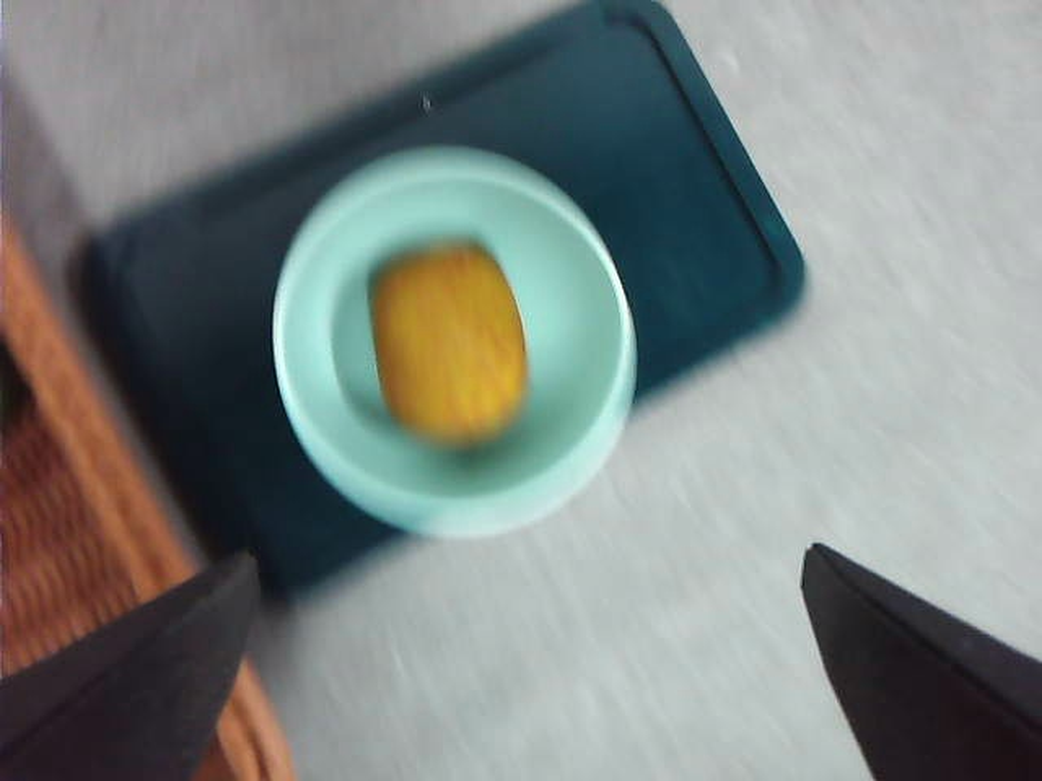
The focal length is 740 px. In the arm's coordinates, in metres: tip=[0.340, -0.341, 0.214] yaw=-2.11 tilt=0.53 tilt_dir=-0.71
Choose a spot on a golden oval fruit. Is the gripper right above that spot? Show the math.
Golden oval fruit: pixel (448, 342)
Spot straight below the gripper: (491, 535)
Gap right in the image: about -0.017 m
Gap up in the image: about 0.070 m
Image right, in the arm's axes = (cos(yaw), sin(yaw)) = (cos(-2.11), sin(-2.11)) = (-0.513, -0.858)
Image up, in the arm's axes = (-sin(yaw), cos(yaw)) = (0.858, -0.513)
Move = gap right * image right + gap up * image up = -0.017 * (-0.513, -0.858) + 0.070 * (0.858, -0.513) = (0.069, -0.021) m
Target = tip + move = (0.340, -0.341) + (0.069, -0.021) = (0.409, -0.362) m
Distance to move = sqrt(0.069^2 + (-0.021)^2) = 0.072 m
Lined up (within 0.02 m)? 0.072 >= 0.02, so no
